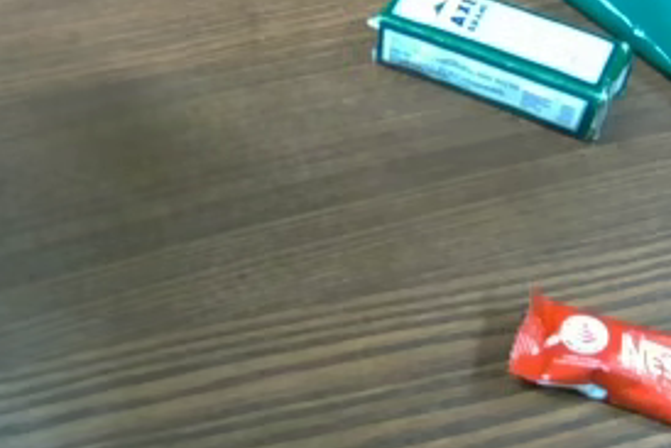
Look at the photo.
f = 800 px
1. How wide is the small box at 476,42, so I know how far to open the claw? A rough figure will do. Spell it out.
thirty-five millimetres
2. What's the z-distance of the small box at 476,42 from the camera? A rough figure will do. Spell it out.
three hundred millimetres
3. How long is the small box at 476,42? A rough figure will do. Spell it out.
ninety-four millimetres
